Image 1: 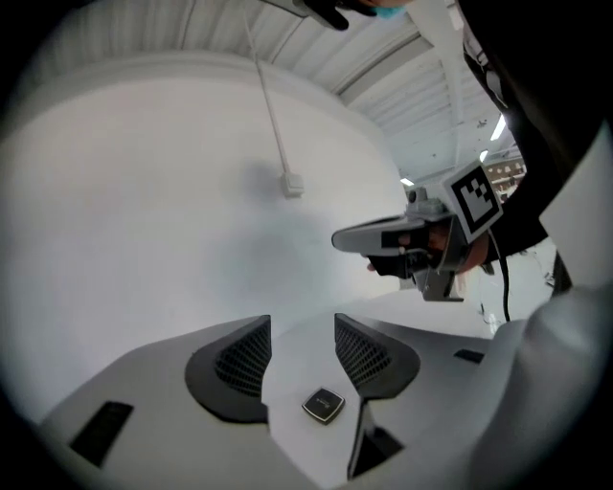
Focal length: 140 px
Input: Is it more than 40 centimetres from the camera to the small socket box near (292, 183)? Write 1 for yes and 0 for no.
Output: 1
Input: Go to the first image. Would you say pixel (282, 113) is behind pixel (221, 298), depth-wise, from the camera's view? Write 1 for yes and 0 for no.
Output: 1
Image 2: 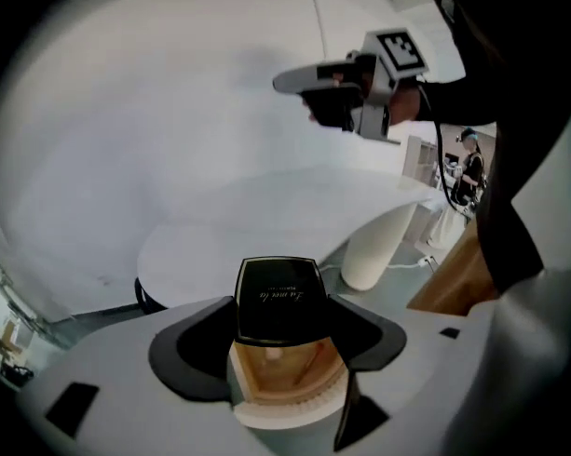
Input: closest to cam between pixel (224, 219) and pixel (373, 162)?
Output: pixel (224, 219)
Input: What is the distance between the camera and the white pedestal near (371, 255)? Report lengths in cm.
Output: 64.9 centimetres
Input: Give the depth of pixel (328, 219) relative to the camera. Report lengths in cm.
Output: 31.8 centimetres
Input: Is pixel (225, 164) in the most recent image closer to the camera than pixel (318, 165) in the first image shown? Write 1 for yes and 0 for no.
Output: 1
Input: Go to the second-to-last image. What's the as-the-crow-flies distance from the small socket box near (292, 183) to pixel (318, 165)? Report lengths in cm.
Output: 26.8 centimetres
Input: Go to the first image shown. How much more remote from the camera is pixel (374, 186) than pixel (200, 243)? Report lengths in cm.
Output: 68.3 centimetres
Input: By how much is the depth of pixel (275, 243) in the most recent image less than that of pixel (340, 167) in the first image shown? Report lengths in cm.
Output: 55.3 centimetres
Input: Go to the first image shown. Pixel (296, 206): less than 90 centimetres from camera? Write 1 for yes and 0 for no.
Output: 1
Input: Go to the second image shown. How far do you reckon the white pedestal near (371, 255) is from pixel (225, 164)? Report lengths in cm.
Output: 83.9 centimetres
